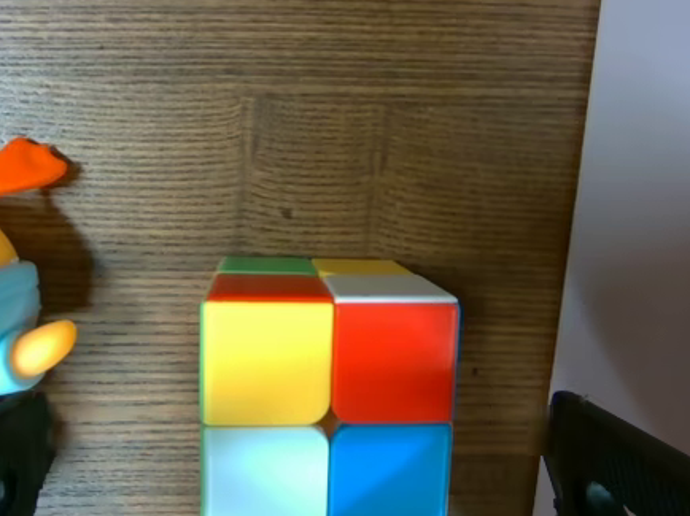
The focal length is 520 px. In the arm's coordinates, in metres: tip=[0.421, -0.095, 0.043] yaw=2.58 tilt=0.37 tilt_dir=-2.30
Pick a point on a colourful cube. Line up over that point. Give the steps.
Colourful cube: pixel (321, 385)
Where the gripper would land: (294, 407)
Error right in the image ≈ 0.005 m
Error up in the image ≈ 0.005 m
Image right, in the arm's axes = (cos(yaw), sin(yaw)) = (cos(2.58), sin(2.58)) = (-0.846, 0.533)
Image up, in the arm's axes = (-sin(yaw), cos(yaw)) = (-0.533, -0.846)
Move = error right · image right + error up · image up = 0.005 · (-0.846, 0.533) + 0.005 · (-0.533, -0.846) = (-0.007, -0.002) m
Target = tip + move = (0.421, -0.095) + (-0.007, -0.002) = (0.414, -0.097) m
Distance to move = √((-0.007)² + (-0.002)²) = 0.007 m
Lined up already (within 0.02 m)? 0.007 < 0.02, so yes
